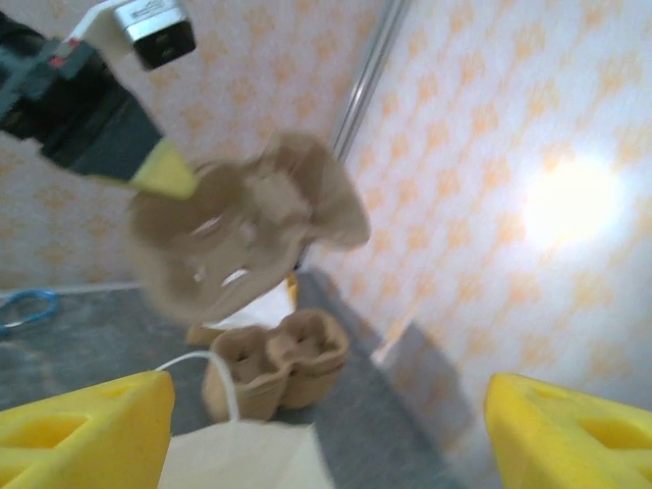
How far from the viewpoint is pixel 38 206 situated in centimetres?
68.0

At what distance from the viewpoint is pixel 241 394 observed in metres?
0.531

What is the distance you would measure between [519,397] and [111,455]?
0.250 ft

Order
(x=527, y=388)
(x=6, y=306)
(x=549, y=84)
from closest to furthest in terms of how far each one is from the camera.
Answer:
(x=527, y=388), (x=549, y=84), (x=6, y=306)

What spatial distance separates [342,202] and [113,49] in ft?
0.636

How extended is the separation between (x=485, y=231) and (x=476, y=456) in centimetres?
38.8

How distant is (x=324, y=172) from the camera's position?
334mm

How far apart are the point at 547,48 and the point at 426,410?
2.123 ft

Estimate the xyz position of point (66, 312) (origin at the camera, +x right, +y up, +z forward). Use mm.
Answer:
(-461, -124, 690)

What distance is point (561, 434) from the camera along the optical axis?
0.213 feet

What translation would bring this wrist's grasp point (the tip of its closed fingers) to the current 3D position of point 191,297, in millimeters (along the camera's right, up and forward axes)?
(-92, -2, 169)

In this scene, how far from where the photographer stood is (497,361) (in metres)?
0.647

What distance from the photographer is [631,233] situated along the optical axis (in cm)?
49.9

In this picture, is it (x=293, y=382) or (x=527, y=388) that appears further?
(x=293, y=382)

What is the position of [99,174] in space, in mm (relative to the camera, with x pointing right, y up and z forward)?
(-137, 40, 235)

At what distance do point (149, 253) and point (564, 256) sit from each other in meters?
0.545

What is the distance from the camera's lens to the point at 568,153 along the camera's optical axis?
1.816ft

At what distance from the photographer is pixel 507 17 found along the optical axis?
617mm

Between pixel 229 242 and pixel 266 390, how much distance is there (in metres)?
0.330

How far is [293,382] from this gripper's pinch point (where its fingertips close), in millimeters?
553

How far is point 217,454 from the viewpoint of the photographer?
36.1cm

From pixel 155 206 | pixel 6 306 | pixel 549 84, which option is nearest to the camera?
pixel 155 206

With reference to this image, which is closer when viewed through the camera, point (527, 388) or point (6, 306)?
point (527, 388)

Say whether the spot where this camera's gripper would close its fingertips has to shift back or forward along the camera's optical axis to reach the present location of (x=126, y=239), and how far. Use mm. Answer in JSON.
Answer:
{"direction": "forward", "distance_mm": 162}

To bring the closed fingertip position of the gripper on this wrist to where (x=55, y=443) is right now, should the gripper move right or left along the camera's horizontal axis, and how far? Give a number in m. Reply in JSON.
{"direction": "left", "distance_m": 0.051}

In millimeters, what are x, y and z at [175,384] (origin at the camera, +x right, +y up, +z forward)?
(-254, -236, 653)

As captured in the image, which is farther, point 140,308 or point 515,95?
point 140,308
